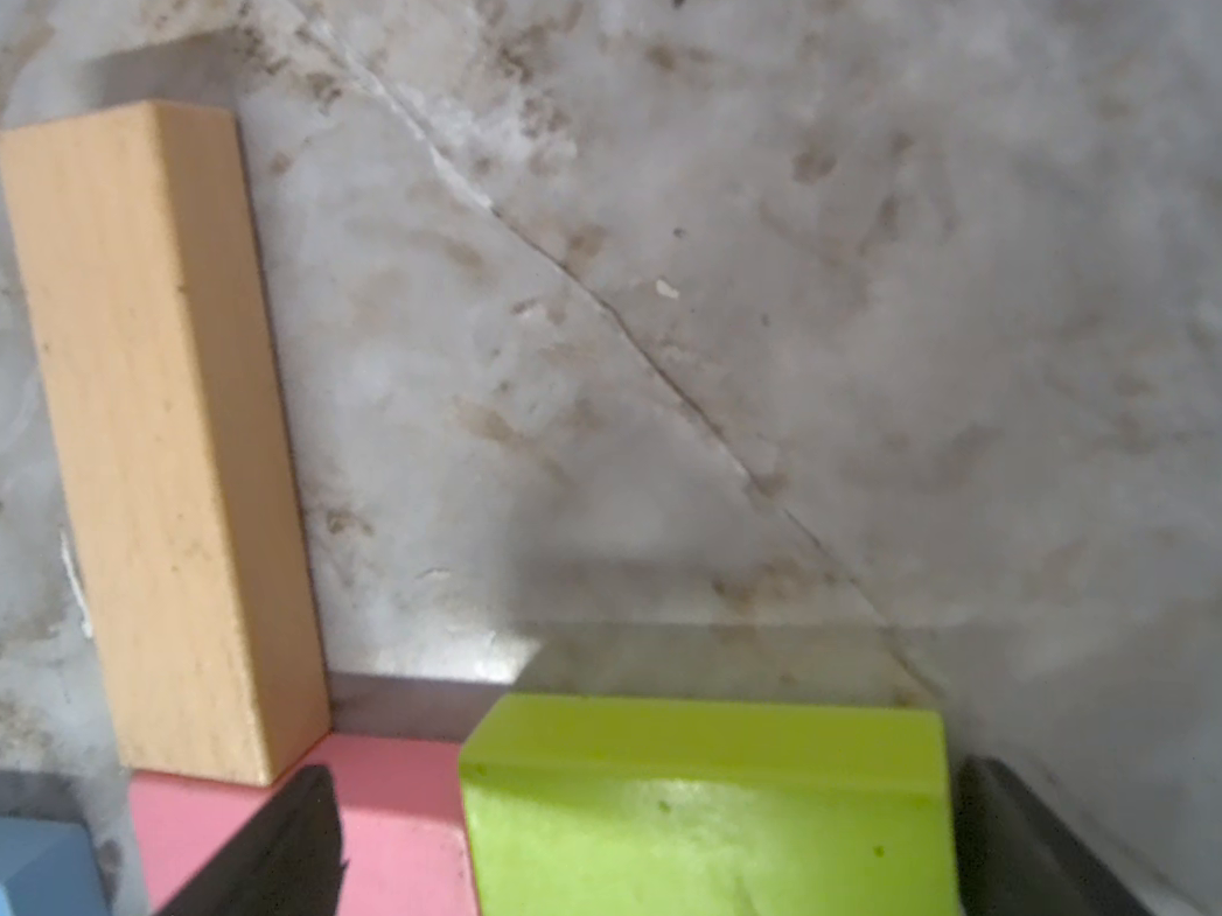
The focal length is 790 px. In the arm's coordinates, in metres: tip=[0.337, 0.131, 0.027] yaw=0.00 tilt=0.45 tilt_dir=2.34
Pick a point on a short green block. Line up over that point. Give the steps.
Short green block: pixel (710, 864)
Where the gripper would land: (657, 807)
Gap right in the picture ≈ 0.007 m
Gap up in the picture ≈ -0.005 m
Picture right, in the arm's axes = (cos(yaw), sin(yaw)) = (cos(0.00), sin(0.00)) = (1.000, 0.000)
Picture up, in the arm's axes = (-sin(yaw), cos(yaw)) = (0.000, 1.000)
Move = gap right × picture right + gap up × picture up = 0.007 × (1.000, 0.000) + (-0.005) × (0.000, 1.000) = (0.007, -0.005) m
Target = tip + move = (0.337, 0.131) + (0.007, -0.005) = (0.344, 0.126) m
Length of the move = √(0.007² + (-0.005)²) = 0.009 m
Lined up to begin with (within 0.02 m)? 0.009 < 0.02, so yes
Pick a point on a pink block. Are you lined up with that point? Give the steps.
Pink block: pixel (396, 873)
Where the gripper would land: (657, 807)
Gap right in the picture ≈ -0.037 m
Gap up in the picture ≈ -0.017 m
Picture right, in the arm's axes = (cos(yaw), sin(yaw)) = (cos(0.00), sin(0.00)) = (1.000, 0.000)
Picture up, in the arm's axes = (-sin(yaw), cos(yaw)) = (0.000, 1.000)
Move = gap right × picture right + gap up × picture up = -0.037 × (1.000, 0.000) + (-0.017) × (0.000, 1.000) = (-0.037, -0.017) m
Target = tip + move = (0.337, 0.131) + (-0.037, -0.017) = (0.300, 0.114) m
Length of the move = √((-0.037)² + (-0.017)²) = 0.041 m
Lined up (within 0.02 m)? 0.041 ≥ 0.02, so no
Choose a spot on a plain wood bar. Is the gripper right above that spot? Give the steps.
Plain wood bar: pixel (154, 441)
Where the gripper would land: (657, 807)
Gap right in the picture ≈ -0.071 m
Gap up in the picture ≈ 0.037 m
Picture right, in the arm's axes = (cos(yaw), sin(yaw)) = (cos(0.00), sin(0.00)) = (1.000, 0.000)
Picture up, in the arm's axes = (-sin(yaw), cos(yaw)) = (0.000, 1.000)
Move = gap right × picture right + gap up × picture up = -0.071 × (1.000, 0.000) + 0.037 × (0.000, 1.000) = (-0.071, 0.037) m
Target = tip + move = (0.337, 0.131) + (-0.071, 0.037) = (0.266, 0.168) m
Length of the move = √((-0.071)² + 0.037²) = 0.080 m
Lined up (within 0.02 m)? 0.080 ≥ 0.02, so no
